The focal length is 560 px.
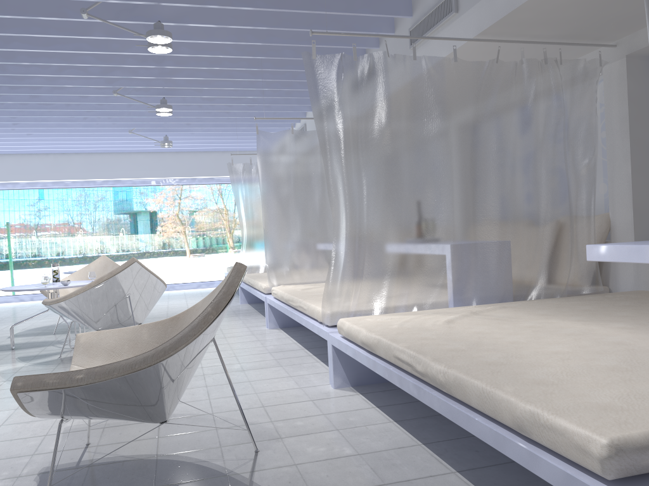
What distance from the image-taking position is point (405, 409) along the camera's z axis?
2.66 meters

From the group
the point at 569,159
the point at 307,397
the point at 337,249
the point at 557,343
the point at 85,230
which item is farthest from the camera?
the point at 85,230

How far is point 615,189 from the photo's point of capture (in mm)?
3702

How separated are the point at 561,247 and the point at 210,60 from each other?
351cm

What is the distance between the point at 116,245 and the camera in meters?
11.3

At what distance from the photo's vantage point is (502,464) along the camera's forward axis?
78.3 inches

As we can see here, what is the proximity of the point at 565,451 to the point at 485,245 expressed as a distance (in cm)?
226

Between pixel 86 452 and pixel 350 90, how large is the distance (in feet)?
7.34

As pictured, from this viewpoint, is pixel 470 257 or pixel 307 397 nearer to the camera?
pixel 307 397

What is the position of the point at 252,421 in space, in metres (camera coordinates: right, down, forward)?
(-0.33, 0.83, 2.60)

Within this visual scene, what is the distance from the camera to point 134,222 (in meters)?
11.4

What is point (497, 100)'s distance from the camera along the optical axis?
11.2 feet

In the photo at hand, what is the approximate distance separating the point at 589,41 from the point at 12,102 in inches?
222

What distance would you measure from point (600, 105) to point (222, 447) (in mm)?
3500

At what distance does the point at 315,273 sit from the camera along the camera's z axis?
5.42 metres

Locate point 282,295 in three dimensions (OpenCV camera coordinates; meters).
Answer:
(-0.34, 0.42, 4.55)

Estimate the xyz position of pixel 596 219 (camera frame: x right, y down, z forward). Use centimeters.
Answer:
(185, -16, 382)

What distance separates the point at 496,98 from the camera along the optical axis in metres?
3.41

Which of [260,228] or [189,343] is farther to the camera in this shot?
[260,228]

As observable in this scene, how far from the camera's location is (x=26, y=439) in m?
2.52

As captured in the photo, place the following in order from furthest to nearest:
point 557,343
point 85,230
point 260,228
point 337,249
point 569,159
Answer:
point 85,230
point 260,228
point 569,159
point 337,249
point 557,343

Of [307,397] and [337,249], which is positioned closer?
[307,397]

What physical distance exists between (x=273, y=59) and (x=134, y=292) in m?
2.58
